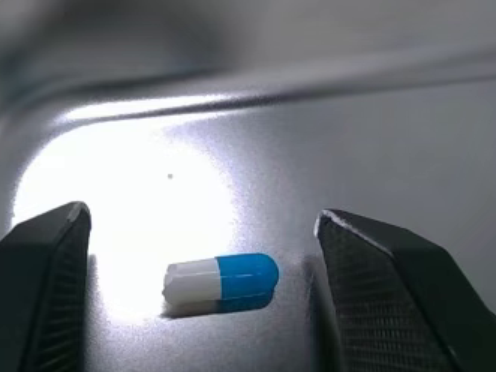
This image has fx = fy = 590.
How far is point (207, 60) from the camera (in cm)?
12.2
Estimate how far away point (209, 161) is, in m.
0.118
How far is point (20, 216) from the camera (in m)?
0.112
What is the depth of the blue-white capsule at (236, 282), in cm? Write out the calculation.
Real span ≈ 2.1 cm
Edges: (163, 289), (278, 279)
Span in the image = √((278 − 163)² + (289 − 279)²) = 115 px
Depth = focal length × real span ÷ span in the image = 590 × 2.1 ÷ 115 = 10.8 cm
